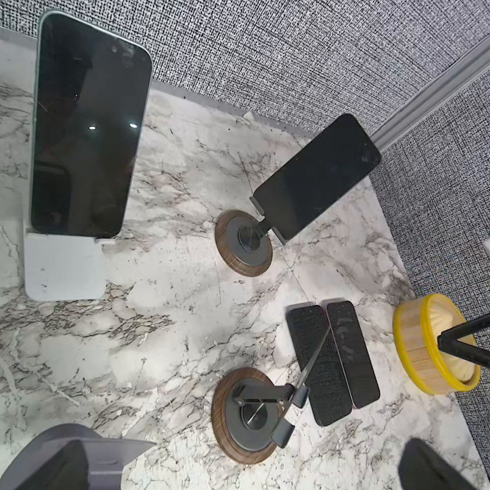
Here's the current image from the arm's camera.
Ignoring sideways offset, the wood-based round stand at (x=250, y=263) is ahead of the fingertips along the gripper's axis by 0.327 meters.
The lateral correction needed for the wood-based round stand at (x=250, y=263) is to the right.
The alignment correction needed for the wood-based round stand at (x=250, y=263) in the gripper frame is 0.015 meters to the right and 0.100 meters down.
